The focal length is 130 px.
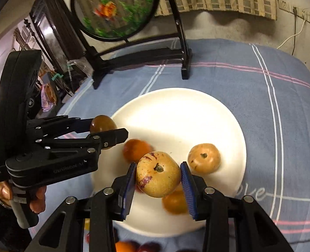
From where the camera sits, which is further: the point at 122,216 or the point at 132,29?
the point at 132,29

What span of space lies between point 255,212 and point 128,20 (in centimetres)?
44.2

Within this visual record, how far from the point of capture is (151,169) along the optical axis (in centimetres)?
10.0

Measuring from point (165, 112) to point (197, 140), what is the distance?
86mm

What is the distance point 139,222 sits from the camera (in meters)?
0.149

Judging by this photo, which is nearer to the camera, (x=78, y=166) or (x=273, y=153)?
(x=78, y=166)

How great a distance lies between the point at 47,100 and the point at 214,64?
7.130ft

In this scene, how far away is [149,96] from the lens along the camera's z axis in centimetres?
27.2

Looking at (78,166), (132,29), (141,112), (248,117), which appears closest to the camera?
(78,166)

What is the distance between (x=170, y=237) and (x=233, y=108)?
244mm

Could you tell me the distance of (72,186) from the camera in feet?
0.781

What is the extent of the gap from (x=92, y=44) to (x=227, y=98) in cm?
151.4

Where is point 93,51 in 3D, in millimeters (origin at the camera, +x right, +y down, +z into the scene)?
(-236, -286, 417)

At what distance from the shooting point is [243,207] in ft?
0.170

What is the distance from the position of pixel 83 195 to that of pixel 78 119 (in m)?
0.166

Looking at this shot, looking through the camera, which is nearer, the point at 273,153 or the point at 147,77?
the point at 273,153

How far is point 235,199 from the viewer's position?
63 mm

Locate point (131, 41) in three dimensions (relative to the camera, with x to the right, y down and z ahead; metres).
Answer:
(-0.075, -0.261, 0.350)

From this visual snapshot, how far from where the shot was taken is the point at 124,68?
463mm

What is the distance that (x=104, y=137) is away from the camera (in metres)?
0.132

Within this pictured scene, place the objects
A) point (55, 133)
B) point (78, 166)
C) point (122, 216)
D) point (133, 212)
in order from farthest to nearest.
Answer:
point (133, 212), point (55, 133), point (78, 166), point (122, 216)

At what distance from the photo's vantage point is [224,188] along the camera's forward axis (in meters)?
0.143

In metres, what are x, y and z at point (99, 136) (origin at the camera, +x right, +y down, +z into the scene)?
(-0.056, 0.010, 0.128)
